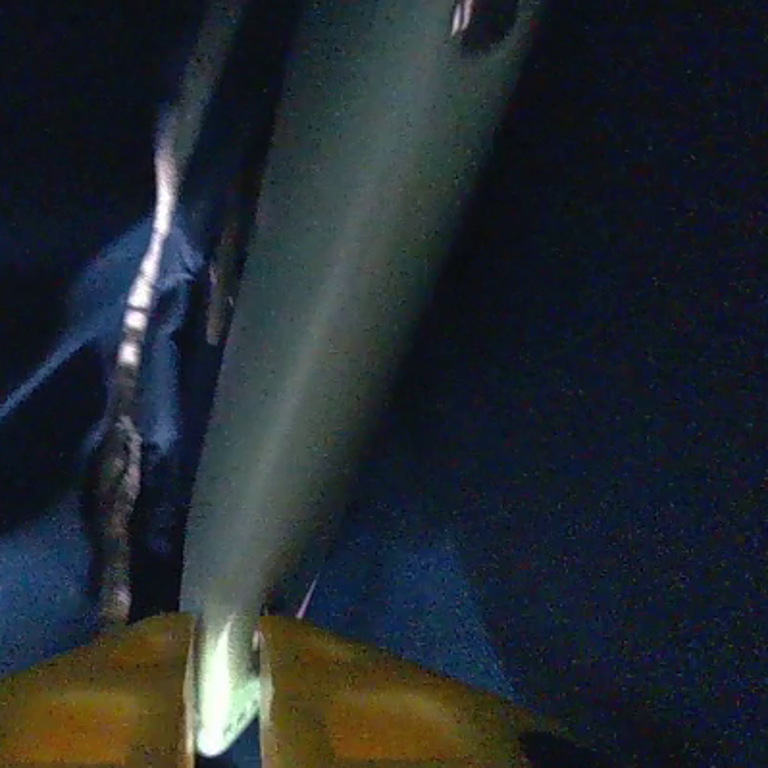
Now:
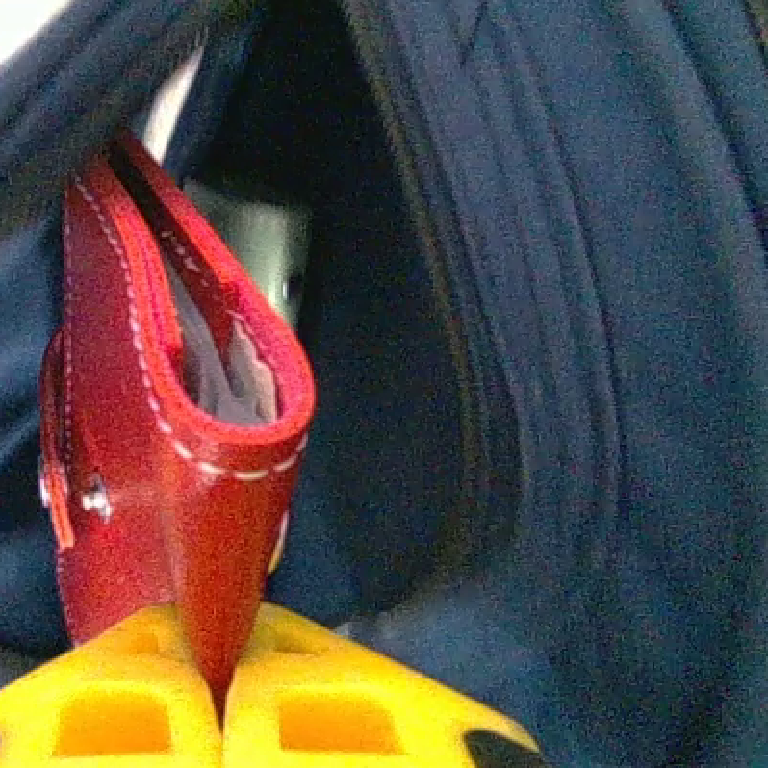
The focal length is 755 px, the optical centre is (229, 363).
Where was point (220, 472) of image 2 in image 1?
moved
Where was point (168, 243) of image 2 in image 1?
moved
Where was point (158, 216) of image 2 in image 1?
moved
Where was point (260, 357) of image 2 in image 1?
moved
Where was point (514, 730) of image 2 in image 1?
on the gripper
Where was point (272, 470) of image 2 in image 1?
moved
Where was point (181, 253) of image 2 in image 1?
moved
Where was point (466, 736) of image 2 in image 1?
on the gripper
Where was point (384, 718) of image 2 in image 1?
on the gripper
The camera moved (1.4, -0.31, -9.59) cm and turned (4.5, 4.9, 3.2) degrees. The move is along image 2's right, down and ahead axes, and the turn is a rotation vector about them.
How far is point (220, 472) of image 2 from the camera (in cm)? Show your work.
In image 1: it moved, so can't triangulate
Estimated depth ≈ 6.6 cm
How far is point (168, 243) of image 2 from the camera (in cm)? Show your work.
In image 1: it moved, so can't triangulate
Estimated depth ≈ 9.3 cm
